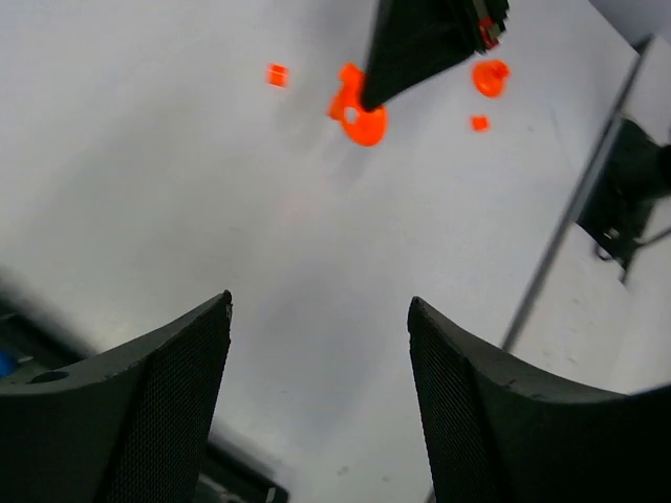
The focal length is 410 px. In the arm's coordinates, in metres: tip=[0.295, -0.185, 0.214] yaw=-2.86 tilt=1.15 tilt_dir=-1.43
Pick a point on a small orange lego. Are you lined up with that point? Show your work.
Small orange lego: at (278, 73)
Spot straight below the gripper: (251, 331)
Error right in the image ~ 0.009 m
Error up in the image ~ 0.242 m
Image right, in the arm's axes = (cos(yaw), sin(yaw)) = (cos(-2.86), sin(-2.86)) = (-0.961, -0.278)
Image up, in the arm's axes = (-sin(yaw), cos(yaw)) = (0.278, -0.961)
Move = error right * image right + error up * image up = 0.009 * (-0.961, -0.278) + 0.242 * (0.278, -0.961) = (0.059, -0.235) m
Goal = tip + move = (0.295, -0.185) + (0.059, -0.235) = (0.354, -0.420) m
Length of the move = sqrt(0.059**2 + (-0.235)**2) = 0.242 m
Lined up (within 0.02 m)? 0.242 >= 0.02, so no
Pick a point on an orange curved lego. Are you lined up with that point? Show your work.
Orange curved lego: at (364, 126)
Spot straight below the gripper: (251, 331)
Error right in the image ~ 0.056 m
Error up in the image ~ 0.138 m
Image right, in the arm's axes = (cos(yaw), sin(yaw)) = (cos(-2.86), sin(-2.86)) = (-0.961, -0.278)
Image up, in the arm's axes = (-sin(yaw), cos(yaw)) = (0.278, -0.961)
Move = error right * image right + error up * image up = 0.056 * (-0.961, -0.278) + 0.138 * (0.278, -0.961) = (-0.015, -0.148) m
Goal = tip + move = (0.295, -0.185) + (-0.015, -0.148) = (0.280, -0.333) m
Length of the move = sqrt((-0.015)**2 + (-0.148)**2) = 0.149 m
Lined up (within 0.02 m)? 0.149 >= 0.02, so no
